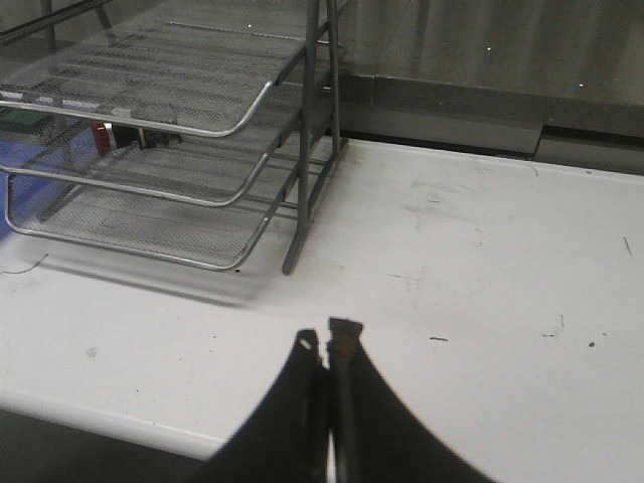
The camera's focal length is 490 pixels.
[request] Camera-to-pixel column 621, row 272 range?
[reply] I'd estimate 50 cm.
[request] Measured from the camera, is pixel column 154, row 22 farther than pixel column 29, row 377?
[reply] Yes
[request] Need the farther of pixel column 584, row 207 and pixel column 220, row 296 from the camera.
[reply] The farther one is pixel column 584, row 207.
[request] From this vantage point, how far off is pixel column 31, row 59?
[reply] The camera is 47 cm from pixel column 31, row 59.
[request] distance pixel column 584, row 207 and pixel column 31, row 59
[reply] Somewhere around 61 cm.
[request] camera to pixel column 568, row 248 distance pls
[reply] I'd estimate 53 cm.
